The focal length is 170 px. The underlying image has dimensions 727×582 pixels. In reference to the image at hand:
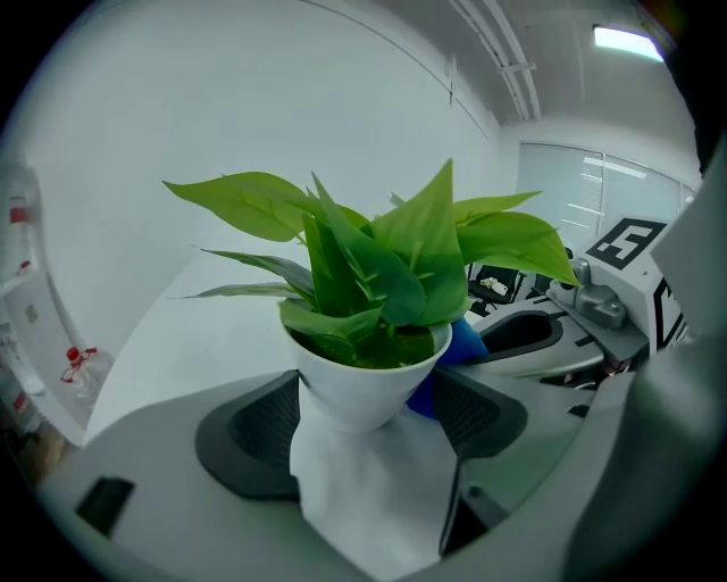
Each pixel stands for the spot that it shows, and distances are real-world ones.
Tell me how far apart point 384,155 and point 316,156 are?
0.376 metres

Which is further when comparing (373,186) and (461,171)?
(461,171)

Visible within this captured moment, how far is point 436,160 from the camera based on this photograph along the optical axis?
3.172 feet

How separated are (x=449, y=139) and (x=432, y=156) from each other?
29.0 centimetres

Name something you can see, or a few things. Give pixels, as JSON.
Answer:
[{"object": "blue cloth", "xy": [452, 350]}]

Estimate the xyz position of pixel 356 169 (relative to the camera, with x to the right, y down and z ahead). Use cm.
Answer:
(-4.0, -57.0, 72.0)

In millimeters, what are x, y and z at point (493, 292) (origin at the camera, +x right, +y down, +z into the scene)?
(1310, 33, 1501)

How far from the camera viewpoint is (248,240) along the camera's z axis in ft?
1.905

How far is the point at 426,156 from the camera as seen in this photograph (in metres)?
0.908

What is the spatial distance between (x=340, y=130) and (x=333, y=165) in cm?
17.5

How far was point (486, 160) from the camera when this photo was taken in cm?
132.6

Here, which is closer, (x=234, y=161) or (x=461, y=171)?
(x=234, y=161)

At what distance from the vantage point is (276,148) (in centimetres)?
50.5

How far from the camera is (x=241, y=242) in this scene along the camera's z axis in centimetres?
56.9

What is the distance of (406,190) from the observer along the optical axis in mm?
927

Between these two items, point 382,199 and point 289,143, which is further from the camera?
point 382,199

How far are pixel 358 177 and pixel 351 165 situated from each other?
68mm

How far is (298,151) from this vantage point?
55.5 cm
